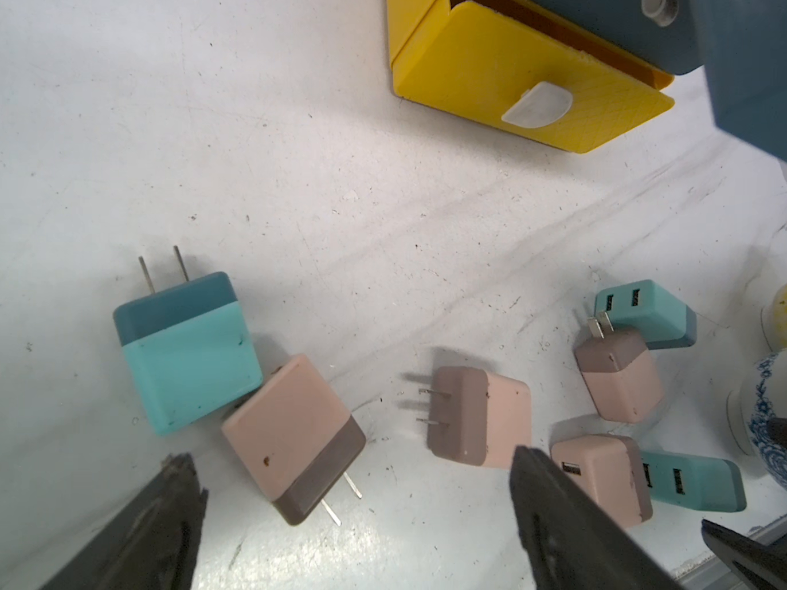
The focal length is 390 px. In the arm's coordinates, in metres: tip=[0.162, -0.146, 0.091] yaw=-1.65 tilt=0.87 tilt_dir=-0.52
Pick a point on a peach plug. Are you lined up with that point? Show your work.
Peach plug: at (292, 439)
Spot straight below the gripper: (275, 433)
Gap right in the image ~ 0.007 m
Gap up in the image ~ -0.002 m
Image right, in the arm's axes = (cos(yaw), sin(yaw)) = (cos(-1.65), sin(-1.65)) = (-0.079, -0.997)
Image up, in the arm's axes = (-sin(yaw), cos(yaw)) = (0.997, -0.079)
Move = gap right * image right + gap up * image up = 0.007 * (-0.079, -0.997) + (-0.002) * (0.997, -0.079) = (-0.003, -0.007) m
New position = tip + move = (0.162, -0.146) + (-0.003, -0.007) = (0.159, -0.153) m
Length of the move = sqrt((-0.003)**2 + (-0.007)**2) = 0.008 m
Lined up (within 0.02 m)? 0.008 < 0.02, so yes
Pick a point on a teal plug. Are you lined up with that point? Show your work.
Teal plug: at (187, 348)
Spot straight below the gripper: (275, 433)
Gap right in the image ~ -0.033 m
Gap up in the image ~ 0.027 m
Image right, in the arm's axes = (cos(yaw), sin(yaw)) = (cos(-1.65), sin(-1.65)) = (-0.079, -0.997)
Image up, in the arm's axes = (-sin(yaw), cos(yaw)) = (0.997, -0.079)
Move = gap right * image right + gap up * image up = -0.033 * (-0.079, -0.997) + 0.027 * (0.997, -0.079) = (0.030, 0.031) m
New position = tip + move = (0.162, -0.146) + (0.030, 0.031) = (0.192, -0.115) m
Length of the move = sqrt(0.030**2 + 0.031**2) = 0.043 m
Lined up (within 0.02 m)? 0.043 >= 0.02, so no
